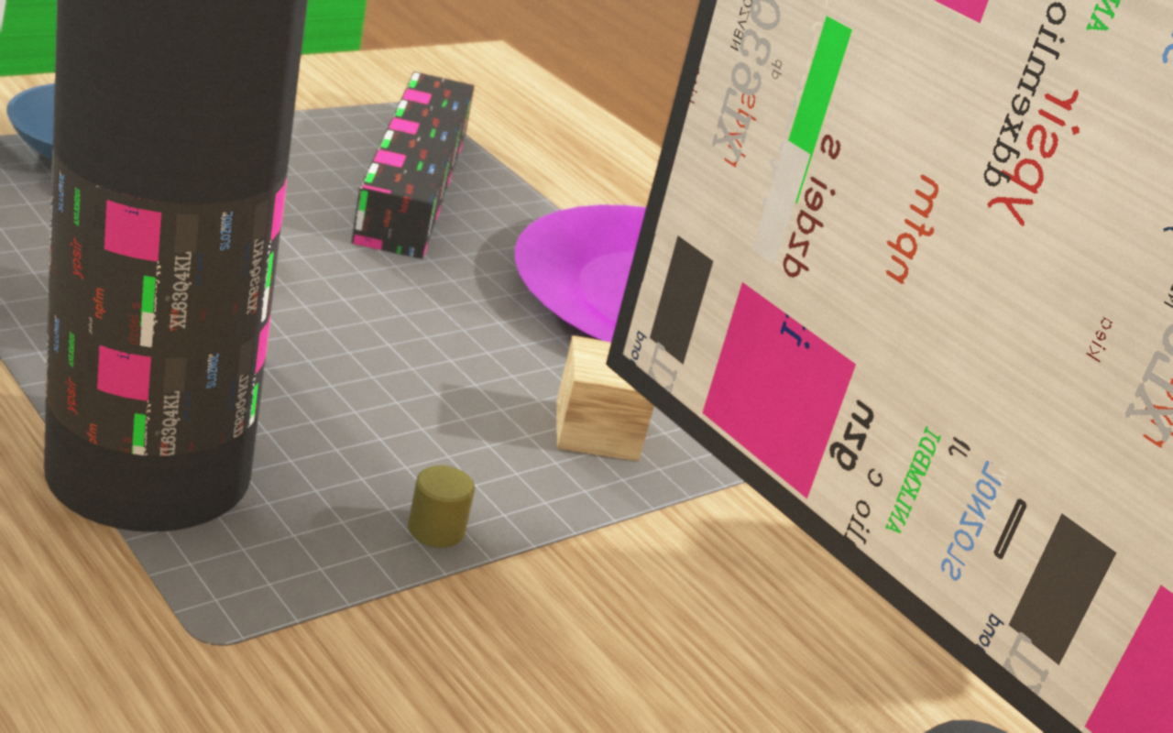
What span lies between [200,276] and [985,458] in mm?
294

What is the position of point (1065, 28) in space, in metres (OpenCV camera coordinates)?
(0.142, -0.100, 0.444)

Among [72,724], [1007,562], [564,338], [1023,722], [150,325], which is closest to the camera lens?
[1007,562]

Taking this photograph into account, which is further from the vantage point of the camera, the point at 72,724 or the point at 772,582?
the point at 772,582

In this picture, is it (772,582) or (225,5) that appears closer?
(225,5)

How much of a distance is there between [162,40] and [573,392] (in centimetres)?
28.1

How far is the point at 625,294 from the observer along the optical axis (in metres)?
0.621

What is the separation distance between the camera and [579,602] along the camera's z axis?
64.9 centimetres

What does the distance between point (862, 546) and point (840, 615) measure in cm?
14.2

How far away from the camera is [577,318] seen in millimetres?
827

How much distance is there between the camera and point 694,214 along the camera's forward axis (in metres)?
0.580

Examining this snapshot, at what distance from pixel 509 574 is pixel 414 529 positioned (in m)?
0.046

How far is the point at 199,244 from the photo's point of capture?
22.01 inches

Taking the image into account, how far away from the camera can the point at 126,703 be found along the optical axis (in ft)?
1.797

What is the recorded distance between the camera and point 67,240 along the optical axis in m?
0.566

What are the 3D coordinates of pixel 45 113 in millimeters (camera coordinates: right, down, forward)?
(-326, -152, 902)

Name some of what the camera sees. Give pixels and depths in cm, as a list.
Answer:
- cylinder [441, 506]: 64.4 cm

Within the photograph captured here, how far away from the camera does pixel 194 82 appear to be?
523 mm
